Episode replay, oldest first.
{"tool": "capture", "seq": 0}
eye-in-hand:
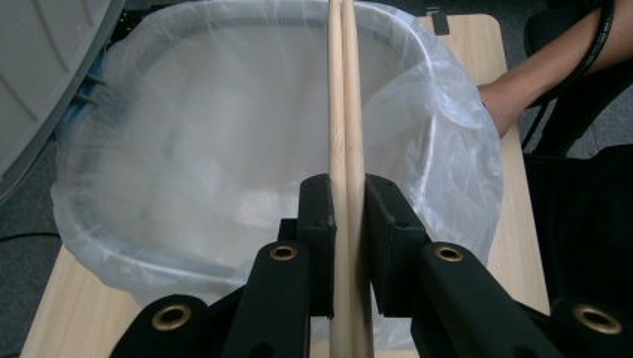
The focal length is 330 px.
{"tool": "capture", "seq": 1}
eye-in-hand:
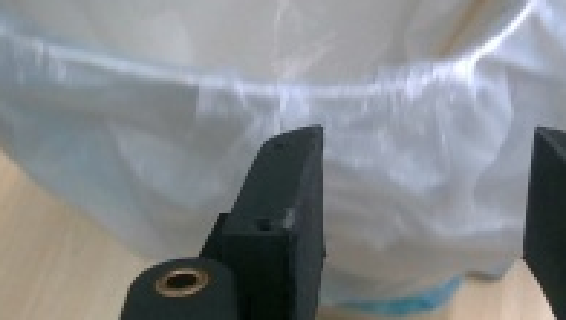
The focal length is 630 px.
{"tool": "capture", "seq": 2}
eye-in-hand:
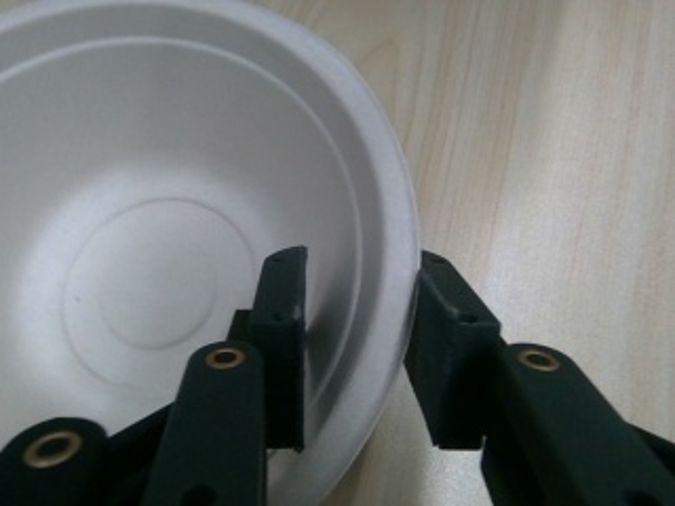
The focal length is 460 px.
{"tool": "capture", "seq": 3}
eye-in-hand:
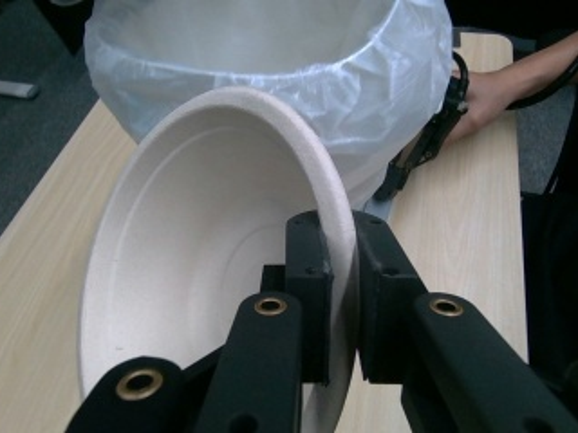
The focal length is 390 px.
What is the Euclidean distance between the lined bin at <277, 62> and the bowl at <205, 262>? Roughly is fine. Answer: approximately 28 cm
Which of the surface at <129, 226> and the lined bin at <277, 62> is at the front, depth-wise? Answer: the surface at <129, 226>
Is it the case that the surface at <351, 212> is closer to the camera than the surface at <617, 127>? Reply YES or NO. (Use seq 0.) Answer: YES
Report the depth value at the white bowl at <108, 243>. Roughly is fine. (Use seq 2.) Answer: approximately 14 cm
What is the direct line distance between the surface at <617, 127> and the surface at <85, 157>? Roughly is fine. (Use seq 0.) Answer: approximately 143 cm
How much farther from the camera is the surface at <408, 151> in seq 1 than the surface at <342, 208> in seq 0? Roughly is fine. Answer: 6 cm
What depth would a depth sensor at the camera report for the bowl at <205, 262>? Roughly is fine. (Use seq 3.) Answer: approximately 20 cm
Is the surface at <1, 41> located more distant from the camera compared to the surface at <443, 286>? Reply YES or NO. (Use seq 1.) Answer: NO
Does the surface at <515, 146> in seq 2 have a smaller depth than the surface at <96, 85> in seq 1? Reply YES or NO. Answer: YES
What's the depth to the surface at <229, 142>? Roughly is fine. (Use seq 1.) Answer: approximately 17 cm
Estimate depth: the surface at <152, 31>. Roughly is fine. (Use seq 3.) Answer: approximately 32 cm
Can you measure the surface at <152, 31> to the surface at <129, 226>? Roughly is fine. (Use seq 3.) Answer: approximately 21 cm
